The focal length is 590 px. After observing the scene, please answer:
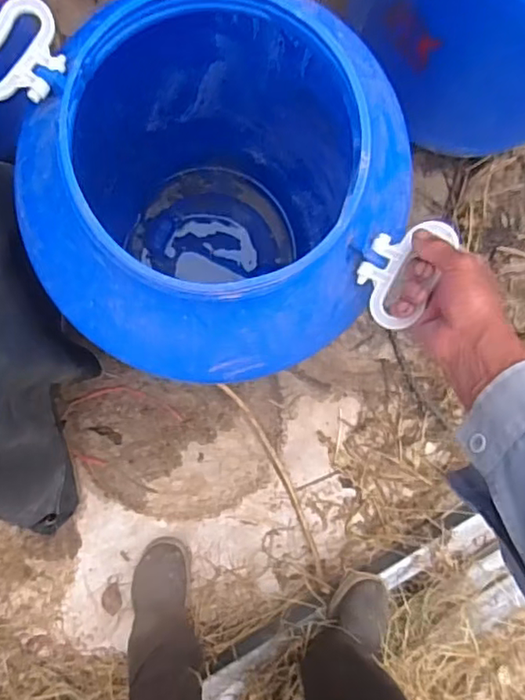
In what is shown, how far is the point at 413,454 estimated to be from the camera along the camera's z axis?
108.7 centimetres

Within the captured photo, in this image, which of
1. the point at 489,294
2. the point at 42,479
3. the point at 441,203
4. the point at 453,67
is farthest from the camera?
the point at 441,203

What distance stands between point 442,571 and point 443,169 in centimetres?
67.9

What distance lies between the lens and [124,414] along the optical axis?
1009mm

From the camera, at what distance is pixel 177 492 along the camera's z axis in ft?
3.35

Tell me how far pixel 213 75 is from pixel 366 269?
0.36 meters

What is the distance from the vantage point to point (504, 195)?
1.06 m

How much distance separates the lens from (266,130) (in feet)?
2.96

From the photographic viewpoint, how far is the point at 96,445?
39.53 inches

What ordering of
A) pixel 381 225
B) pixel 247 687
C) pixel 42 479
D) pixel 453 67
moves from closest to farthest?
1. pixel 381 225
2. pixel 453 67
3. pixel 42 479
4. pixel 247 687

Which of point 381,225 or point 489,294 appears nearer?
point 489,294

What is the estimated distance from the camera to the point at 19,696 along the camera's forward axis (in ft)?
3.13

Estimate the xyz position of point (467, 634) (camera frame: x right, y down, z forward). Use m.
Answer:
(0.348, 0.491, 1.007)

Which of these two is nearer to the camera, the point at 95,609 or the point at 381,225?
the point at 381,225

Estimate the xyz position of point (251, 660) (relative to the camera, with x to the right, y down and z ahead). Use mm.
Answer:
(-19, 545, 985)

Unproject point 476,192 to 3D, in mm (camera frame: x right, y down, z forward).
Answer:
(333, -242, 1020)

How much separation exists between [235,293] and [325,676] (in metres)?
0.56

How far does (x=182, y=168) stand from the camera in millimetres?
971

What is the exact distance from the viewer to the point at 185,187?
991 mm

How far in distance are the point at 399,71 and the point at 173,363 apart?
493 millimetres

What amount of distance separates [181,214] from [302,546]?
0.61 m

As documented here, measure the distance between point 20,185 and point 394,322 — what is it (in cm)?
37.2

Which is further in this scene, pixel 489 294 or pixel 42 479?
pixel 42 479
